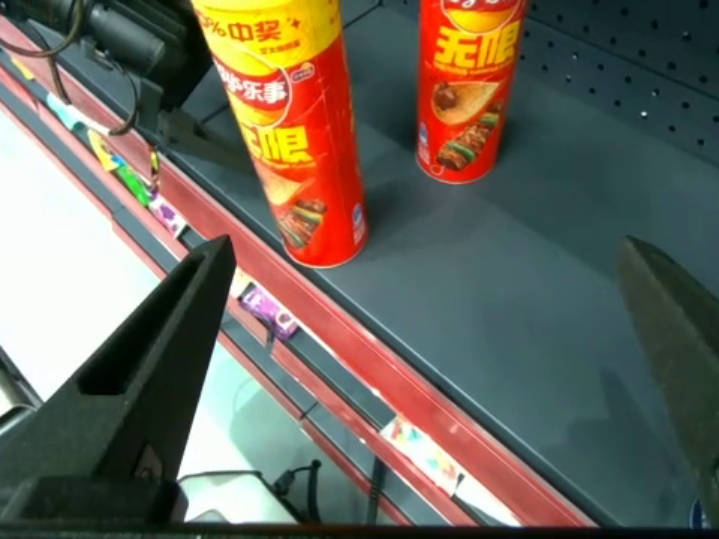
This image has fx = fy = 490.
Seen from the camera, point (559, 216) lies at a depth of 14.7 inches.
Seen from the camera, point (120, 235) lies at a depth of 56.6 inches.
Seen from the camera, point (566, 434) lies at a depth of 11.4 inches.
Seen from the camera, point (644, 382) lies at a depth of 11.9 inches.
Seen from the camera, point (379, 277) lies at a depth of 14.1 inches.
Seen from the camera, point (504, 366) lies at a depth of 12.4 inches.
